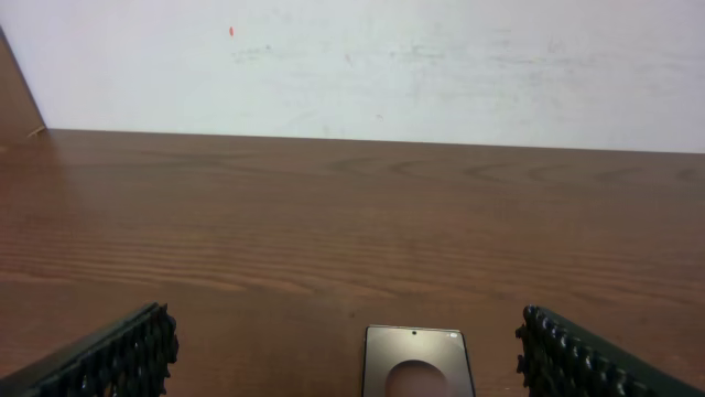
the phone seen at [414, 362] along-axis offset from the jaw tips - 0.111 meters.
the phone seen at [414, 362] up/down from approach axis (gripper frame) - Down by 0.150 meters.
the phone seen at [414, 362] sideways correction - Right by 0.044 meters.
